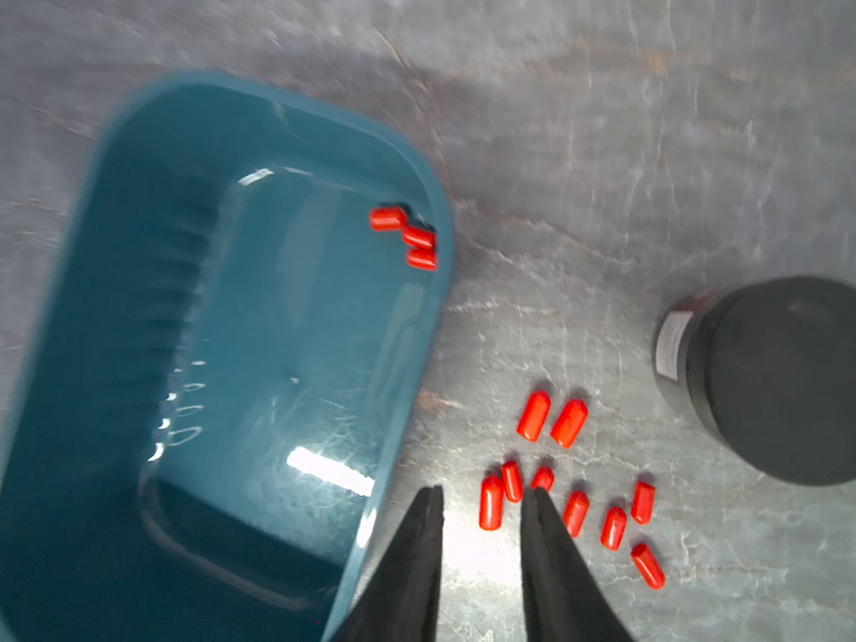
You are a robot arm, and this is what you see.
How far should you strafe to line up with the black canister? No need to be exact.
right 11 cm
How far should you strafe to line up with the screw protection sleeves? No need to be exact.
right 3 cm
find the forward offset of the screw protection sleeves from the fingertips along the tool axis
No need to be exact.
8 cm
